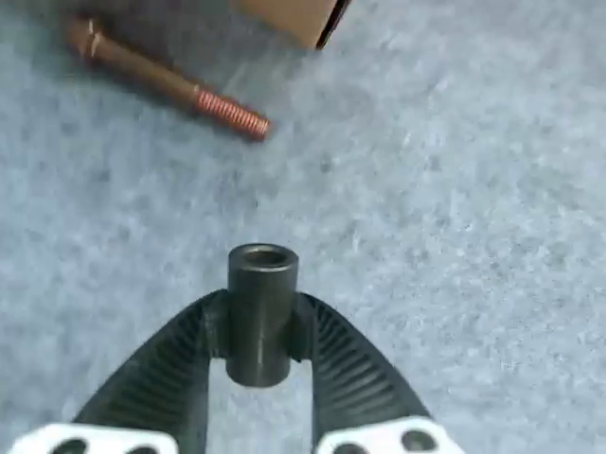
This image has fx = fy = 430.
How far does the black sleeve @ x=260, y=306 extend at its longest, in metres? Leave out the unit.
0.038
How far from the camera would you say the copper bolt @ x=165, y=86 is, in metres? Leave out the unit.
0.149
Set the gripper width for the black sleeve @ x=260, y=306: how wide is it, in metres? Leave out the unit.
0.017
